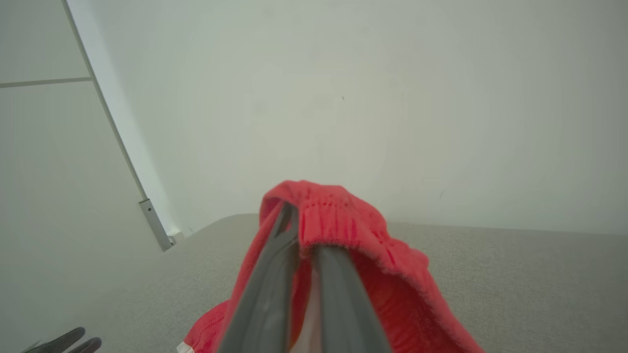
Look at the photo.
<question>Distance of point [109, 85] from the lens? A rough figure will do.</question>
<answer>0.92 metres</answer>
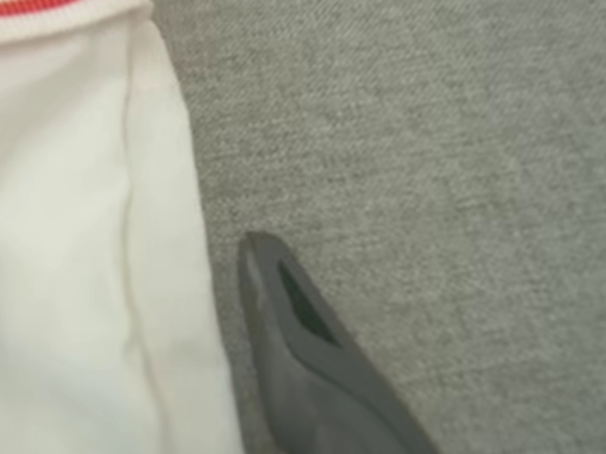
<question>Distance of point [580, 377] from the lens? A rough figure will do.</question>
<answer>0.10 metres</answer>
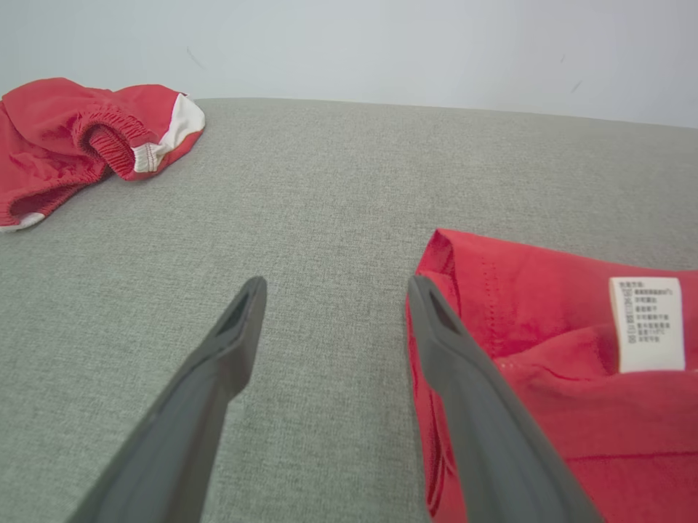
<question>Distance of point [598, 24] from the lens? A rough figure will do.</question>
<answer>0.49 metres</answer>
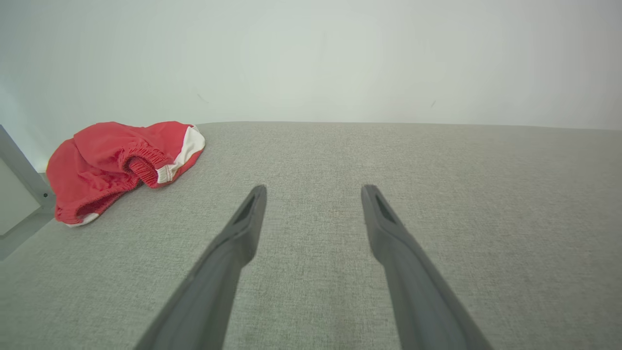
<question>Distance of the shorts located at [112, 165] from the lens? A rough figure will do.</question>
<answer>0.29 metres</answer>
